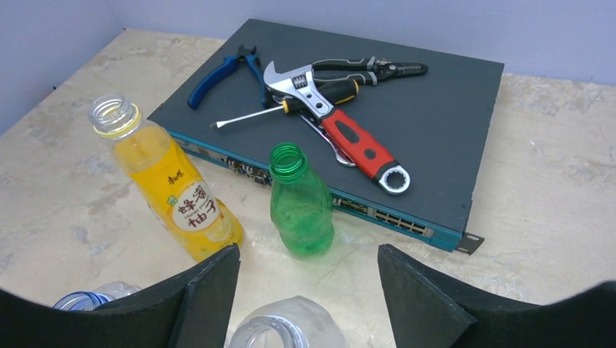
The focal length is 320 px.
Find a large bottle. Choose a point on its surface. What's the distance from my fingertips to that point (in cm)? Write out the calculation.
Where the fingertips would meet: at (308, 255), depth ≈ 14.6 cm
Large bottle: at (197, 219), depth ≈ 28.4 cm
Forward = object depth − fingertip depth = 28.4 − 14.6 = 13.8 cm
Right of the fingertips ≈ -10.2 cm
Down from the fingertips ≈ 0.2 cm
Straight-line distance = √(forward² + right² + down²) = √(13.8² + (-10.2)² + 0.2²) = 17.2 cm
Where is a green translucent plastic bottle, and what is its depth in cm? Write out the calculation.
Position in the image: (300, 203)
Edge pixels: (271, 200), (331, 197)
Size in pixels = √((331 − 271)² + (200 − 197)²) = 60 px
Real size ≈ 5.3 cm
Depth = focal length × real size / size in pixels = 320 × 5.3 / 60 = 28.3 cm
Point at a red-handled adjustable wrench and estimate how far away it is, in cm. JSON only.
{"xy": [291, 83], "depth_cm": 41.6}
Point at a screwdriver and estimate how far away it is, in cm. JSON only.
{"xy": [338, 90], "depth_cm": 41.3}
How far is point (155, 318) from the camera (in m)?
0.067
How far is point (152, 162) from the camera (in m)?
0.231
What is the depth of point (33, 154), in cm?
50.3
